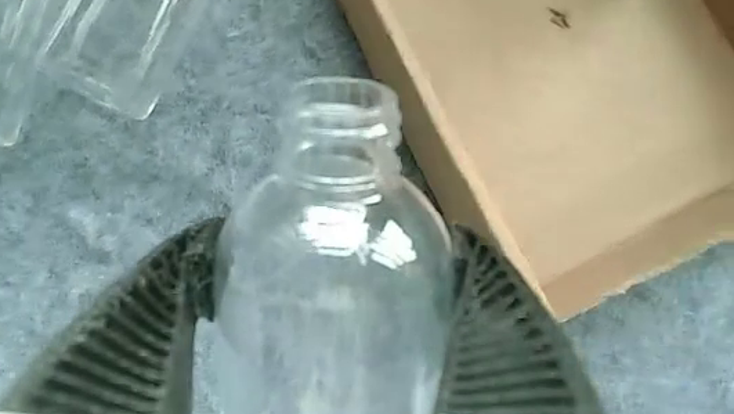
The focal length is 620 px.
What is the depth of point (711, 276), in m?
0.24
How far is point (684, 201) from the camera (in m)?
0.25
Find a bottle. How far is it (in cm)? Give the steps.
Pixel: (333, 267)
Endpoints: (216, 266), (451, 266)
Size in the image = 451 - 216 = 235 px
Physical size ~ 4.4 cm
Depth = focal length * physical size / size in the image = 620 * 4.4 / 235 = 11.6 cm
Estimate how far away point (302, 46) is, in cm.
24.8
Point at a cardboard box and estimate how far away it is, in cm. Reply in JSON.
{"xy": [578, 143], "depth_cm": 24.9}
